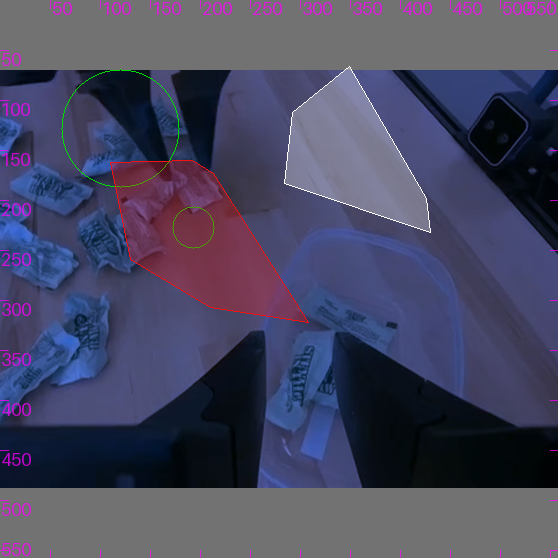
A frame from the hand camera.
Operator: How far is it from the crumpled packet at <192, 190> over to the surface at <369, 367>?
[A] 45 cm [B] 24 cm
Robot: [B]
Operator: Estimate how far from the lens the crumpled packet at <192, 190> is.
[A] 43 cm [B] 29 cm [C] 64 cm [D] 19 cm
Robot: [B]
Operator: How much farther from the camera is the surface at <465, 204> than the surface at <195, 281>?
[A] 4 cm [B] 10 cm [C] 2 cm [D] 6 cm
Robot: [D]
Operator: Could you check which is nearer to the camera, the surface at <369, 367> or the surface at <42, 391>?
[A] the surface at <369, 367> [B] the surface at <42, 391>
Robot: [A]
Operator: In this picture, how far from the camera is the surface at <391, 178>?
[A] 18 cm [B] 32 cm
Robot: [B]
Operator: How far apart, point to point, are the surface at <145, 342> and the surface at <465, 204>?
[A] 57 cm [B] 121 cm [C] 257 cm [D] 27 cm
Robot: [D]
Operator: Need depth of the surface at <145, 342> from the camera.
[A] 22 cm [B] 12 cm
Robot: [A]
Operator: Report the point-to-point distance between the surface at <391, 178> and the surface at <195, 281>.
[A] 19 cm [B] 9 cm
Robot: [A]
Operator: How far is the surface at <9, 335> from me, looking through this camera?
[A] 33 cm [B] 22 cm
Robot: [B]
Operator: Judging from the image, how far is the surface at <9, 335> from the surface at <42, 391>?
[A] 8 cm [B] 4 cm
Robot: [B]
